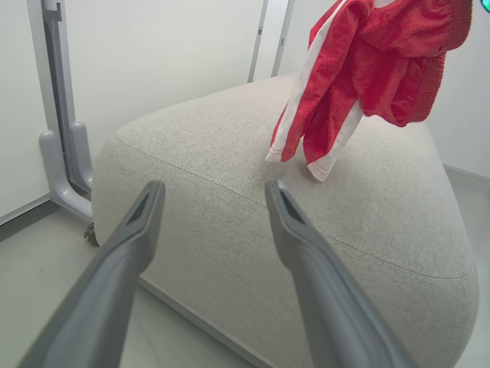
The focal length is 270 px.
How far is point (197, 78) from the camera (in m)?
1.041
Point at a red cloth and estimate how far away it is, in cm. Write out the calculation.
Pixel: (370, 73)
Endpoints: (308, 52), (433, 101)
Size in the image = √((433 − 308)² + (101 − 52)²) = 134 px
True size ≈ 12.9 cm
Distance from the camera = focal length × true size ÷ size in the image = 270 × 12.9 ÷ 134 = 26.0 cm
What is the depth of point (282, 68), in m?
1.438
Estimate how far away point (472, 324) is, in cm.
25.8
